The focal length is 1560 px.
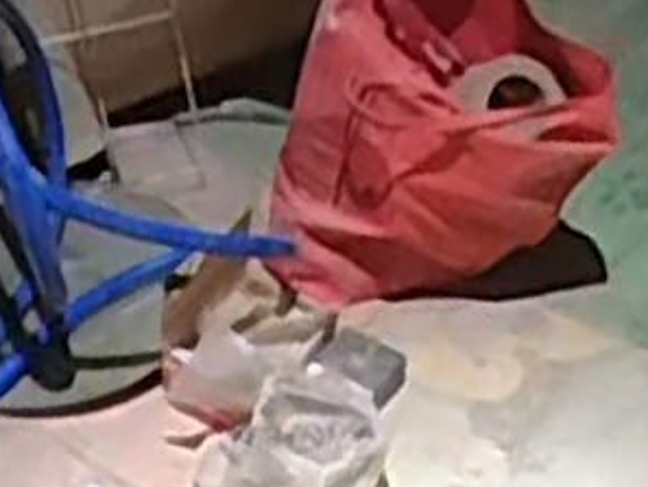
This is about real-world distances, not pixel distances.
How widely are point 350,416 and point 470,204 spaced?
22.3 cm

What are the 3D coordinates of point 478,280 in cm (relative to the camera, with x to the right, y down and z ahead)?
(13.8, 3.3, 140.5)

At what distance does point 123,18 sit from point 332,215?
282 millimetres

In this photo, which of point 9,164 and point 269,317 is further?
point 269,317

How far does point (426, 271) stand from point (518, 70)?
19.7 cm

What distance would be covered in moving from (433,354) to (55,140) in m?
0.41

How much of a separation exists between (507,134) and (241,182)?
1.242ft

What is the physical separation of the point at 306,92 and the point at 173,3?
0.17 meters

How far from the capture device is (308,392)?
1.26m

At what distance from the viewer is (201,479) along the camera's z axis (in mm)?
1213

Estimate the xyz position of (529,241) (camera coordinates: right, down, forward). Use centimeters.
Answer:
(17.8, -0.2, 137.6)

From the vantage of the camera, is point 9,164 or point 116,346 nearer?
point 9,164

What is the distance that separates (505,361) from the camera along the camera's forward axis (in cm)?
137.7

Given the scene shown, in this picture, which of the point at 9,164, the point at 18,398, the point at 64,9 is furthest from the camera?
the point at 64,9

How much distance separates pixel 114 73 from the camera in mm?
1476

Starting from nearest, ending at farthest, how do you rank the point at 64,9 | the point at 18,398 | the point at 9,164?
the point at 9,164
the point at 18,398
the point at 64,9

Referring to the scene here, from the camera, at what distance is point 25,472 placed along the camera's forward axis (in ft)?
4.14

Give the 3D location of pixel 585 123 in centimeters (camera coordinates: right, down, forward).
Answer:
(21.3, -9.8, 129.3)

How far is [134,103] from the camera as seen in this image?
4.935 ft

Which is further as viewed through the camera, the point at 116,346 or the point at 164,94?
the point at 164,94

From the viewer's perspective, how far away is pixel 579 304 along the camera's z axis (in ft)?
4.65

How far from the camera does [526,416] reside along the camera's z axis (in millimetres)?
1338

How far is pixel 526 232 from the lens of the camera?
1.37 metres
